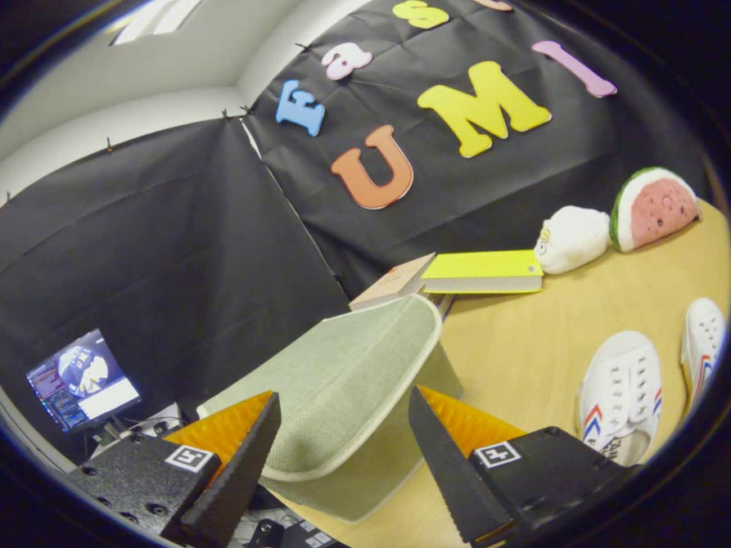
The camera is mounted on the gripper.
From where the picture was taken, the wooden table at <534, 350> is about 301 mm away.
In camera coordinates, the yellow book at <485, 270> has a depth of 532 mm.
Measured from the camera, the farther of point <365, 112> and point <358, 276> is point <358, 276>.
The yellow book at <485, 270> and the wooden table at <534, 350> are 266 mm apart.
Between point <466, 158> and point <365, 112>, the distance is 451 mm.
